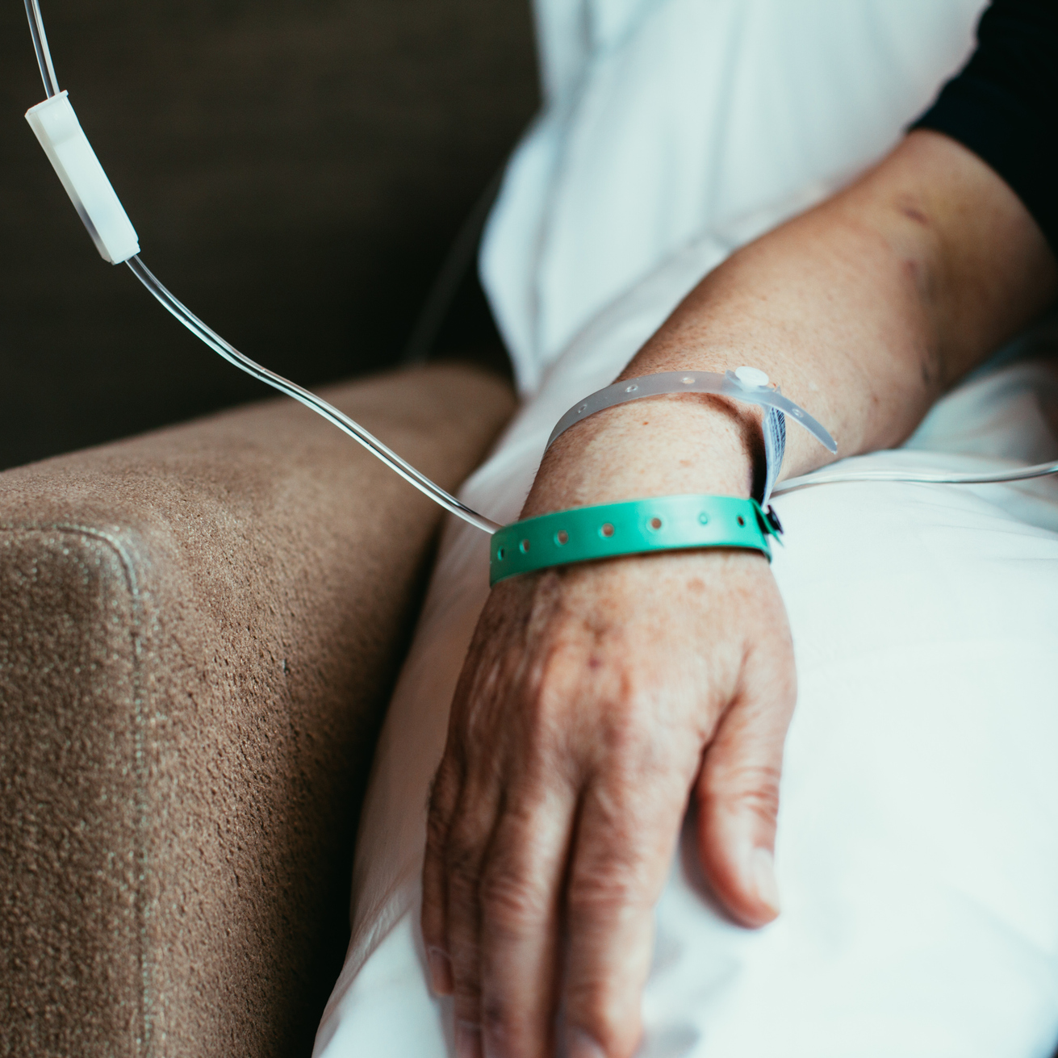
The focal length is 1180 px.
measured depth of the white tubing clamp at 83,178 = 33.3 cm.
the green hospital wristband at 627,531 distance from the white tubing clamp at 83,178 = 18.4 cm.
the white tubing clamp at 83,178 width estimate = 1.1 cm.
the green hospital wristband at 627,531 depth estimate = 29.7 cm.
